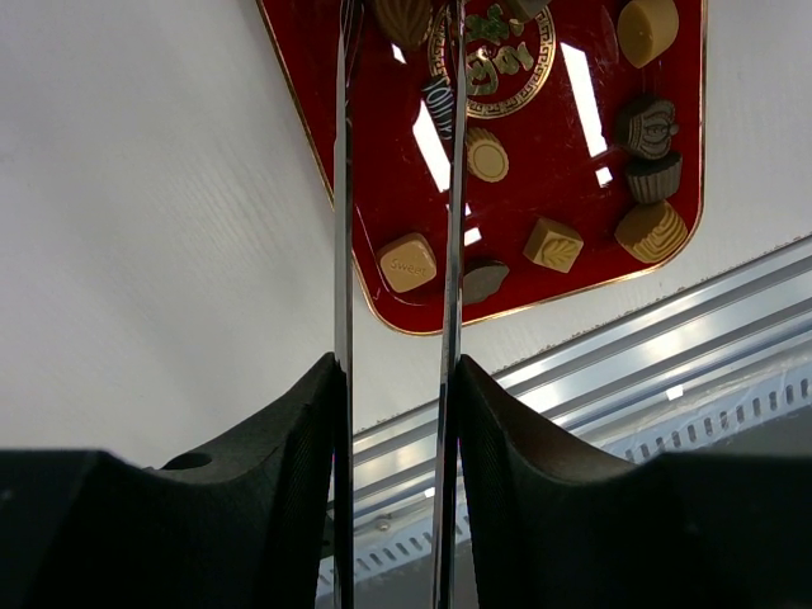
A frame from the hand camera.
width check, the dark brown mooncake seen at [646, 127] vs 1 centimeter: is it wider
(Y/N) Y
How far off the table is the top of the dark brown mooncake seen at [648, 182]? 2 centimeters
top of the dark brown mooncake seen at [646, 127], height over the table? 2 centimeters
